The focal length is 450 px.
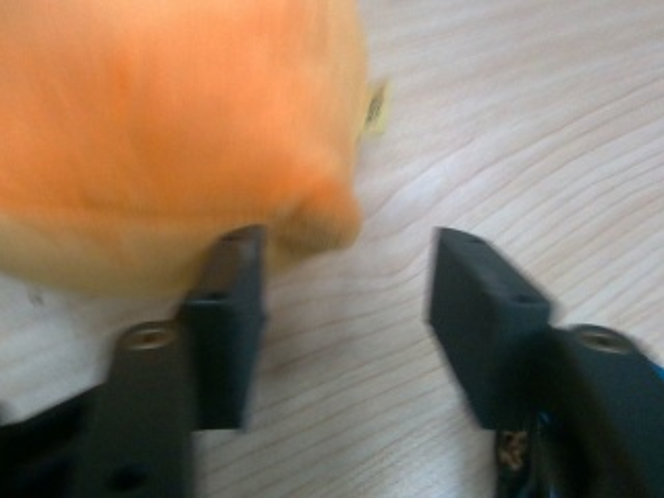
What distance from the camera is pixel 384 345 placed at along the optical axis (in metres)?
0.152

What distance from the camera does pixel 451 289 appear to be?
0.096m

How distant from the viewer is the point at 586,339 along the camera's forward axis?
0.072 m

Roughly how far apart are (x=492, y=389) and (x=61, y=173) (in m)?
0.093

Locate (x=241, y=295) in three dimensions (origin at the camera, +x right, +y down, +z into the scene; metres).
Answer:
(-0.016, 0.008, 0.077)

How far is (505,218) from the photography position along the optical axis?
7.00 inches

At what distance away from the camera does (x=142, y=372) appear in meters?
0.062

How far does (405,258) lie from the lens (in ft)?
0.547

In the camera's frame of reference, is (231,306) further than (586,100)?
No

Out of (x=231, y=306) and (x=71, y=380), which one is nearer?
(x=231, y=306)

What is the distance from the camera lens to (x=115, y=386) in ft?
0.193

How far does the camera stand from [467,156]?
0.622 feet

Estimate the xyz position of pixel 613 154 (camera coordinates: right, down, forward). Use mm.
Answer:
(119, -40, 196)

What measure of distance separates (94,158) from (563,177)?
0.174 meters

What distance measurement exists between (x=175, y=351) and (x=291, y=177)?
0.053 metres

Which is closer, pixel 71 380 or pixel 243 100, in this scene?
pixel 243 100

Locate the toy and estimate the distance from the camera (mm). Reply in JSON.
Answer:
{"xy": [104, 135], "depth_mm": 89}

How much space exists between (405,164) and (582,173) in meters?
0.073
